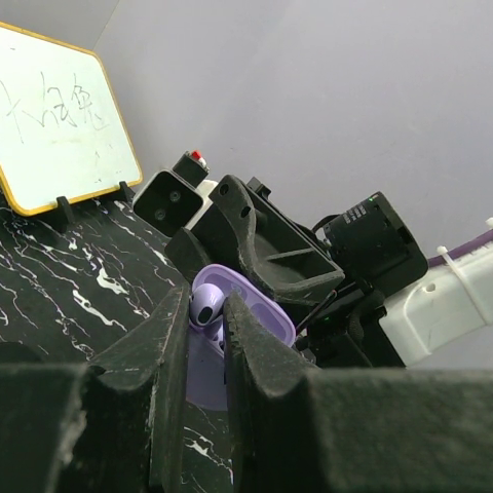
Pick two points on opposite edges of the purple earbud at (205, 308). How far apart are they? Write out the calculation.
Real size ≈ 1.6 cm
Endpoints: (201, 326), (211, 284)
Size in the image = √((211 - 201)² + (326 - 284)²) = 43 px
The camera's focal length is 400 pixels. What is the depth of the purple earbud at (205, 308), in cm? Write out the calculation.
Depth = focal length × real size / size in the image = 400 × 1.6 / 43 = 14.9 cm
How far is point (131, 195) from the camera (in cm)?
66.2
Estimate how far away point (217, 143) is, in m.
0.663
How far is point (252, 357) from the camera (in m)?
0.085
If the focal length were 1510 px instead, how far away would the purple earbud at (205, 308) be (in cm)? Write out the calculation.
Depth = focal length × real size / size in the image = 1510 × 1.6 / 43 = 56.2 cm
